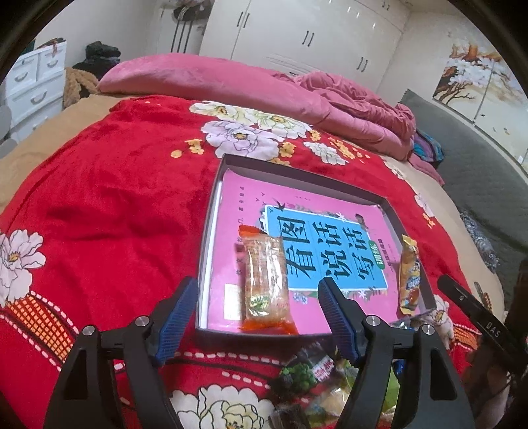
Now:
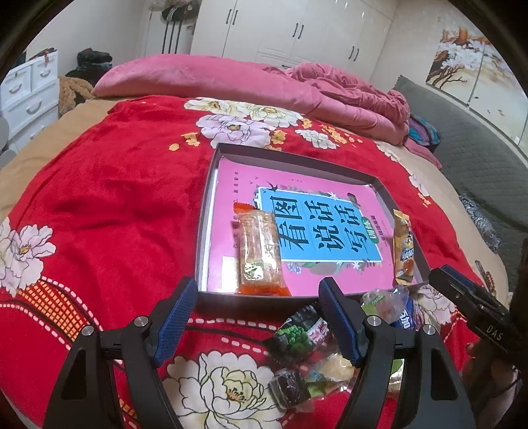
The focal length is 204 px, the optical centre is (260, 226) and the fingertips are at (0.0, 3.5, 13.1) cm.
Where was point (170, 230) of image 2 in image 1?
[169, 251]
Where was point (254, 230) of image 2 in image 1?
[261, 258]
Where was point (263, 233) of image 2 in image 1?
[270, 263]
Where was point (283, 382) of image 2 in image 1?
[285, 417]
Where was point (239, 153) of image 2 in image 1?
[245, 166]
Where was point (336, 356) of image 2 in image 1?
[339, 391]
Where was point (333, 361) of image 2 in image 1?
[336, 397]
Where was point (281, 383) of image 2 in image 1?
[283, 419]
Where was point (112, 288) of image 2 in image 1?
[104, 313]
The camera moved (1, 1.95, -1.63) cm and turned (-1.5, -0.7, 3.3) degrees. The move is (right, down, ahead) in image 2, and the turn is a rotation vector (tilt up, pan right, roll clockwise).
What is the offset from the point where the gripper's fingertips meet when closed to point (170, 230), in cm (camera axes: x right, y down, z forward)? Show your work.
Match in image 1: (169, 251)
Lens distortion: too large to triangulate
Estimated depth ≈ 20.0 cm
Right of the camera ≈ -9.4 cm
Down from the camera ≈ 0.4 cm
Offset = (right, down, depth) - fingertips = (-9.4, 0.4, 20.0) - (0.0, 3.5, 13.1) = (-9.4, -3.1, 6.9) cm
Would the fingertips close on that exact spot? no
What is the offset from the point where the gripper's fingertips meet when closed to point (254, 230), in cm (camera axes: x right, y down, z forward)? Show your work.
Match in image 1: (261, 258)
Lens distortion: small
Without the rotation = (261, 258) rotated by (1.5, 0.7, -3.3) degrees = (265, 252)
Disparity in y = 252 - 230 = 22 px
Pixels from centre = 252 - 226 = 26 px
Depth = (focal length * move down - pixels from centre * move ahead) / disparity = (204 * 1.95 - 26 * (-1.63)) / 22 = (397.8 - (-42.38)) / 22 = 440.18 / 22 = 20.0 cm
Right of the camera = (x - centre x) * depth / focal length = (254 - 260) * 20.0 / 204 = -0.6 cm
Down from the camera = (y - centre y) * depth / focal length = (230 - 226) * 20.0 / 204 = 0.4 cm
Offset = (right, down, depth) - fingertips = (-0.6, 0.4, 20.0) - (0.0, 3.5, 13.1) = (-0.6, -3.1, 6.9) cm
Would the fingertips close on that exact spot? no
